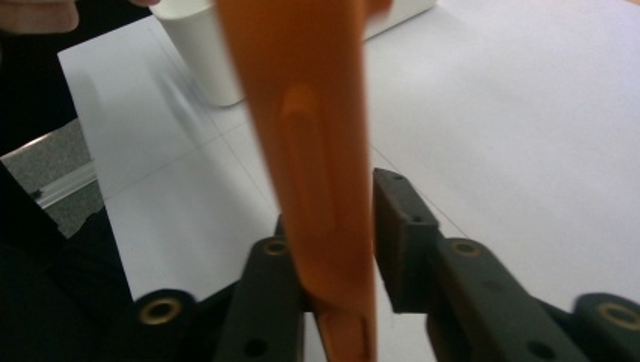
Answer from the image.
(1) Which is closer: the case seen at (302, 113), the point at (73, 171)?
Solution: The case seen at (302, 113) is closest.
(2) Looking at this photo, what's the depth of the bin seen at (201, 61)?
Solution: 25.1cm, roughly.
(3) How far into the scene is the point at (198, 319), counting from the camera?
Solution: Its depth is about 6.2cm.
